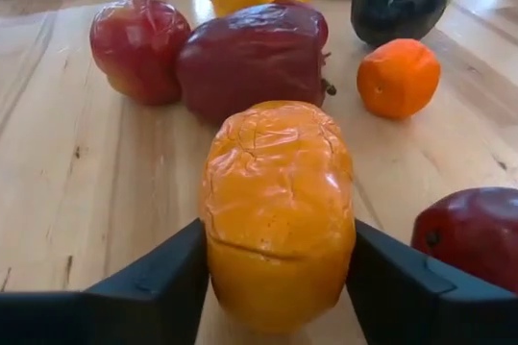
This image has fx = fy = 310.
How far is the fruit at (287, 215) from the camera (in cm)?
8.6
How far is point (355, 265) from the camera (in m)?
0.09
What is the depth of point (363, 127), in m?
0.18
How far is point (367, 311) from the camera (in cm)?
8.4
